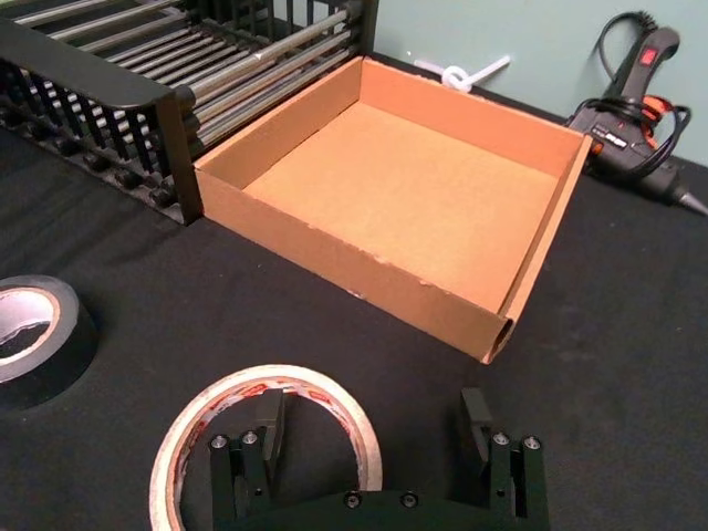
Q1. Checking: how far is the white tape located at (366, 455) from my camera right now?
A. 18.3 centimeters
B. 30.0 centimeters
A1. A

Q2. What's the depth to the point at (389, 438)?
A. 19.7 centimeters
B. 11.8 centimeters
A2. A

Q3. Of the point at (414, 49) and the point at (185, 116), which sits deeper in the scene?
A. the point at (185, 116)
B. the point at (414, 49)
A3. B

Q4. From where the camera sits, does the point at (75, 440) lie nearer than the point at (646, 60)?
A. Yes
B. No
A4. A

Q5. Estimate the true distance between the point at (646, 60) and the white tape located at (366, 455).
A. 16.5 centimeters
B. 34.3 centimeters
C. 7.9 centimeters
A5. B

